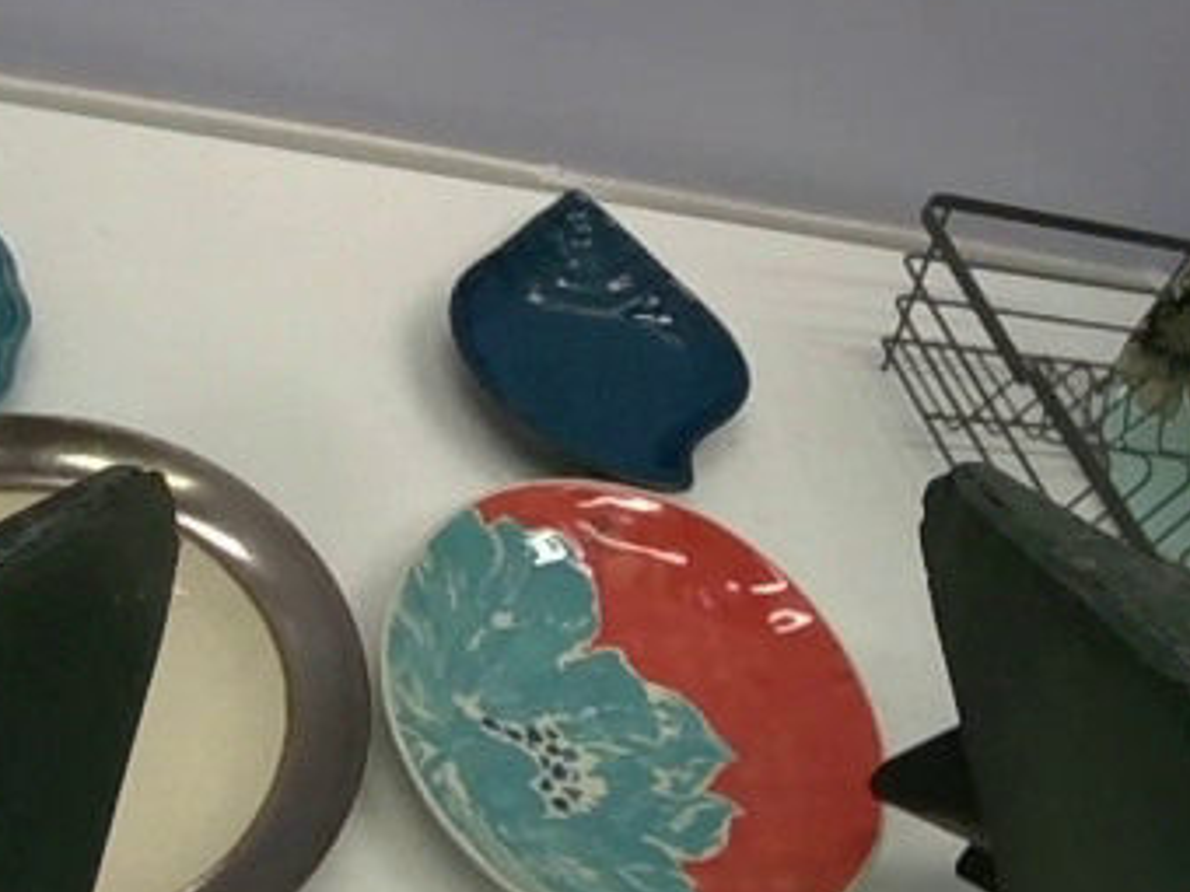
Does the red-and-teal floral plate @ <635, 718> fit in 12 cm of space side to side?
No.
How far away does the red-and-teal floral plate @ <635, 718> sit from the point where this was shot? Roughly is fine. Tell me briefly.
Looking through the camera, the red-and-teal floral plate @ <635, 718> is about 55 cm away.
